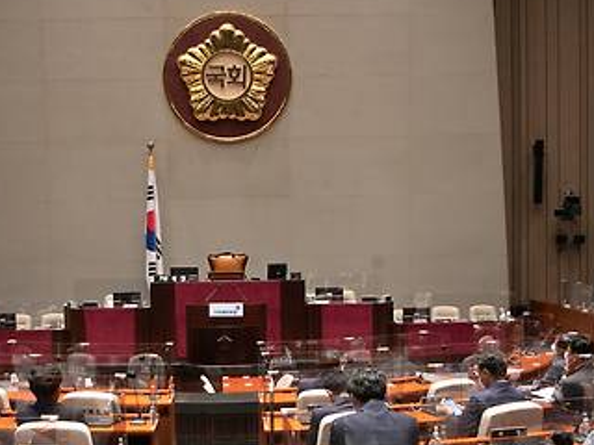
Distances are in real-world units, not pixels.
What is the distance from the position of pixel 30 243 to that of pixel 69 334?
3.06 meters

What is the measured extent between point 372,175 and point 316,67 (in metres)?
1.74

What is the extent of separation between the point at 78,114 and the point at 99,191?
1.16m

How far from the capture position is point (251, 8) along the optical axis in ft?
45.9

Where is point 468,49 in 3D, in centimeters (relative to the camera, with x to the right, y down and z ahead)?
(245, -248, 1425)

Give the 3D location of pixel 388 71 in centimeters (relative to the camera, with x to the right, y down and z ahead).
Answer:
(131, -217, 1417)

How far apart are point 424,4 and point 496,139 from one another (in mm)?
2209

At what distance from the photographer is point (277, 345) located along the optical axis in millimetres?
10293

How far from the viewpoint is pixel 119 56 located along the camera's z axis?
13.9 meters

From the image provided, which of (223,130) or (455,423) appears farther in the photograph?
(223,130)

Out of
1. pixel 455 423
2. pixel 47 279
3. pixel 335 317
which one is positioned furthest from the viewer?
pixel 47 279

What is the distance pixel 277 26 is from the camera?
46.0ft

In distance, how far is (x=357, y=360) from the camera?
29.1 feet

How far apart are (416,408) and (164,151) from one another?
8.62 metres

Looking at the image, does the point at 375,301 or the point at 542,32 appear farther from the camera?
the point at 542,32

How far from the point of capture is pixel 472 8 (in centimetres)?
1427

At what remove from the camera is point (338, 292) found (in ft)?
39.0

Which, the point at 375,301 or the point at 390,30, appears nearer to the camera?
the point at 375,301

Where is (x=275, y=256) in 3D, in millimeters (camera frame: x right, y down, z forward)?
(-316, 504, 14041)

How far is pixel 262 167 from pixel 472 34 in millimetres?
3568

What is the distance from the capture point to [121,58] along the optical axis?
1386cm

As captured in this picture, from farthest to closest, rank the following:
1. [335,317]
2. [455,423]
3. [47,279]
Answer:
1. [47,279]
2. [335,317]
3. [455,423]

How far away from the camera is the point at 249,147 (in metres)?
14.0
